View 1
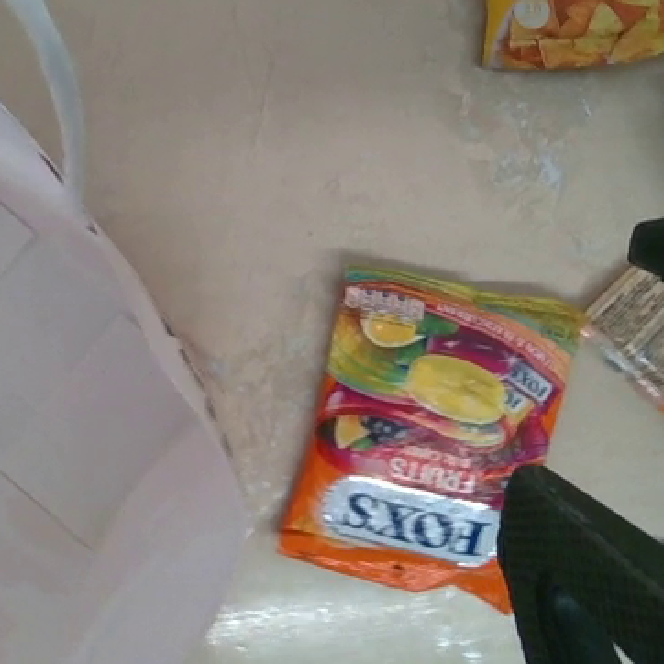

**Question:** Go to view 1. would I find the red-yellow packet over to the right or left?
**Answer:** Right.

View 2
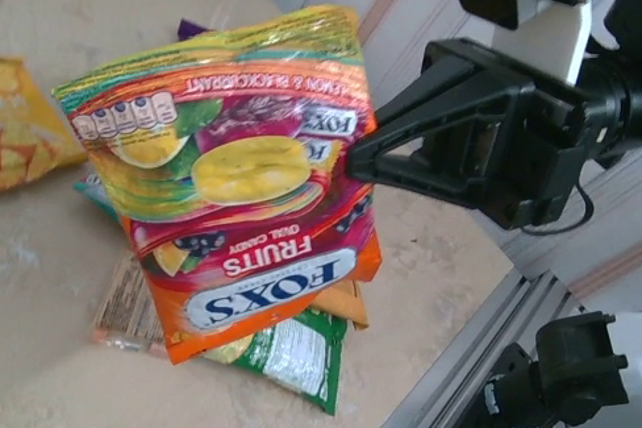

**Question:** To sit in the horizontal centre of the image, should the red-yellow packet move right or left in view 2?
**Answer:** Right.

